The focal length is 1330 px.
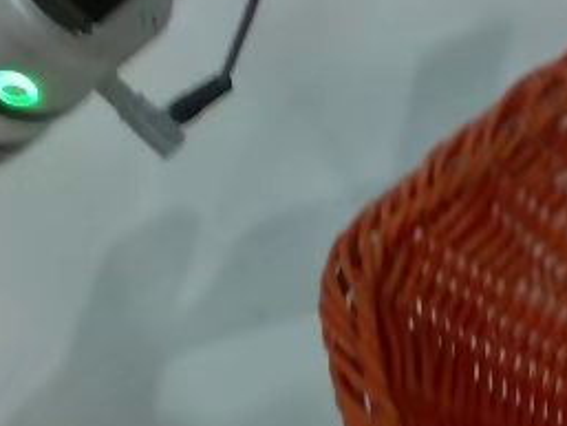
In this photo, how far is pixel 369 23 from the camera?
2.049 ft

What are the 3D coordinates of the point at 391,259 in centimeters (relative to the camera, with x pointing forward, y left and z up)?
(38.5, -3.1, -1.3)

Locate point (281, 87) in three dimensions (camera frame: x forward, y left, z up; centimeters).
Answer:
(64.2, 0.1, 6.0)

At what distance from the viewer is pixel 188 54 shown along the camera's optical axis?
69.6cm

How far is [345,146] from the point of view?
1.925 ft

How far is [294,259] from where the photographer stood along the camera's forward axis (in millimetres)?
573

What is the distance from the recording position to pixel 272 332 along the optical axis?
558 millimetres

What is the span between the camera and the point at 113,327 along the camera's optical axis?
62.9 centimetres

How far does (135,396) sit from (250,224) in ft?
0.302

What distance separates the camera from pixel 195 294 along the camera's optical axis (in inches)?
23.78

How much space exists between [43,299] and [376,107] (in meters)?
0.204

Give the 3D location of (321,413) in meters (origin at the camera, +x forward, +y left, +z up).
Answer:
(0.515, -0.014, -0.078)

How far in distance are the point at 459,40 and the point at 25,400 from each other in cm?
26.4

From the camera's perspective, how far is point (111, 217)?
67.9 cm

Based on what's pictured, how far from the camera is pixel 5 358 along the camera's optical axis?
0.669 meters
